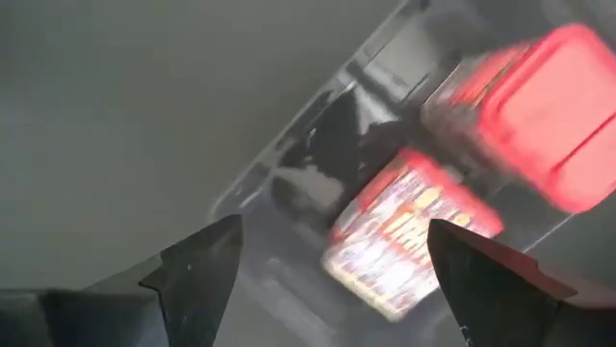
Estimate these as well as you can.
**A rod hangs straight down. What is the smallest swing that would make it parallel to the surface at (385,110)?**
90 degrees

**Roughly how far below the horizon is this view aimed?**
77 degrees

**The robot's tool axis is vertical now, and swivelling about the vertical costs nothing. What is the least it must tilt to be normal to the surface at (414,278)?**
4 degrees

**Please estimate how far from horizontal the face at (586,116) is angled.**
1 degree

